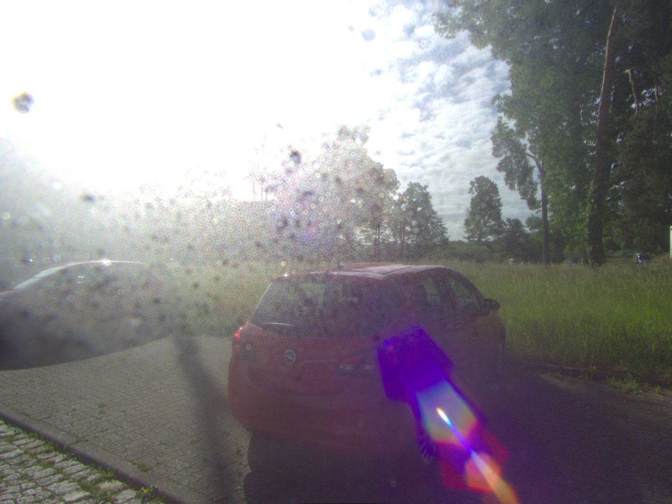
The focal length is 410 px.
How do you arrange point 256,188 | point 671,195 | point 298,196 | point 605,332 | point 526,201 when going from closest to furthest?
point 605,332, point 671,195, point 526,201, point 256,188, point 298,196

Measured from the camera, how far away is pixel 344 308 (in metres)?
4.18

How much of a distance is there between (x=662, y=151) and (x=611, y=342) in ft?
47.4

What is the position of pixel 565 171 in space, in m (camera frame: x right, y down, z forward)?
(12.95, -4.34, 23.12)

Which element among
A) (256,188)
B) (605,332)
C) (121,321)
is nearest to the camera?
(605,332)

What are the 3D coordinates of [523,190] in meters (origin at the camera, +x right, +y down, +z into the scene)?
(19.74, -6.22, 43.09)

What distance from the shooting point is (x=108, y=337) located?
815cm

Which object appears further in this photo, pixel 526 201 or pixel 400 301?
pixel 526 201

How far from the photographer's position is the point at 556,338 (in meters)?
5.71

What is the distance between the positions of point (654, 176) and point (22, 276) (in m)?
21.3

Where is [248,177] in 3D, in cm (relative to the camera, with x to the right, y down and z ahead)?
(-1140, -937, 5439)

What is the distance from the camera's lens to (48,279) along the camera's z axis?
7.82m

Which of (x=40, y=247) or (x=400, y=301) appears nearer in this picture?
(x=400, y=301)

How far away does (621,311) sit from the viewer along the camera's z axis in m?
5.85

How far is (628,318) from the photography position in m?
5.74

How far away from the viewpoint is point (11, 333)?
7157 millimetres

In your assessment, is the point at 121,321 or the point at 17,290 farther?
the point at 121,321

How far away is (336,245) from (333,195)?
969 cm

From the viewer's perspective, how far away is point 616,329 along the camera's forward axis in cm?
556

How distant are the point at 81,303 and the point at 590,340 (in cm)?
882

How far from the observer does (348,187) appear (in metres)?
54.4

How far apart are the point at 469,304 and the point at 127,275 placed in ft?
29.4

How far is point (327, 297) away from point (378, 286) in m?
1.49
